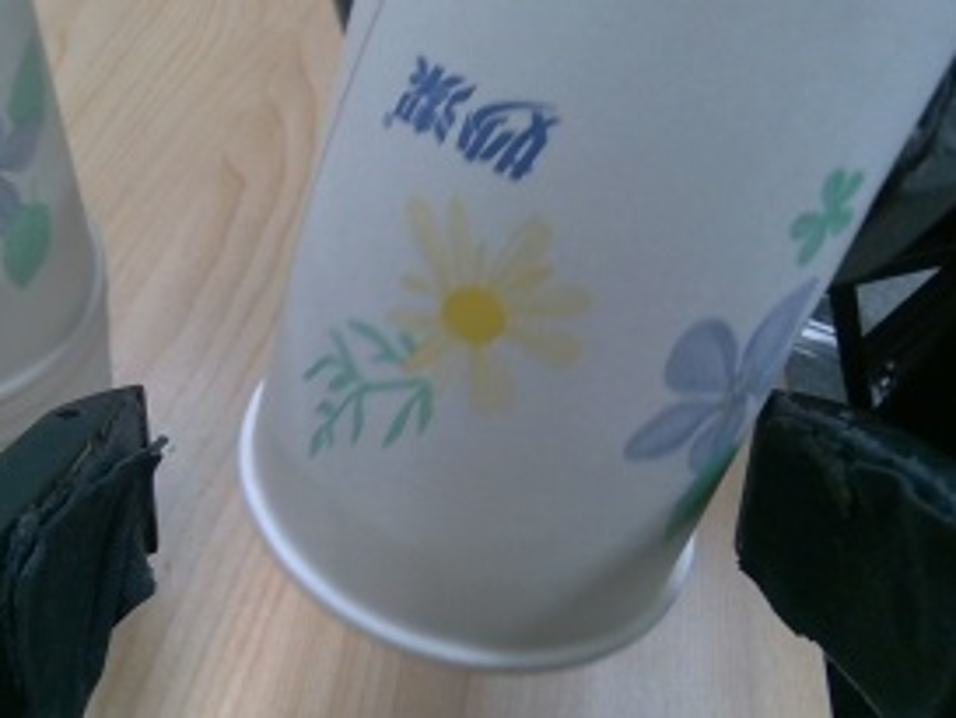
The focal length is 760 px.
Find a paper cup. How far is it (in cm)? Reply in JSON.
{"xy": [604, 166], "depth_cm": 6.8}
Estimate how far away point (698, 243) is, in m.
0.071
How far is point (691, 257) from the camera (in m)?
0.072
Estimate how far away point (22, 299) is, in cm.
12.3
